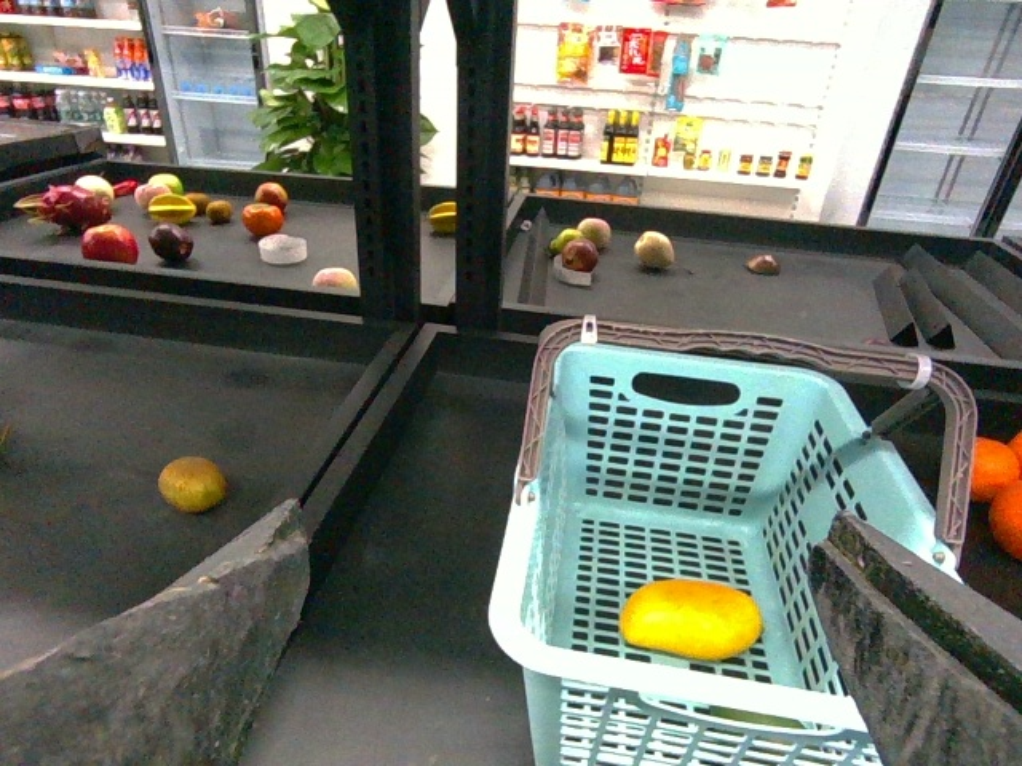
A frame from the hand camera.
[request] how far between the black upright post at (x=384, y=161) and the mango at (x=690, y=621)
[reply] 68.9 cm
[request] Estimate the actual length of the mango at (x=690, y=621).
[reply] 11.9 cm
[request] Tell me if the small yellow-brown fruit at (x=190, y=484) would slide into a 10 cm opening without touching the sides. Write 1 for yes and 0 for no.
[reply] 1
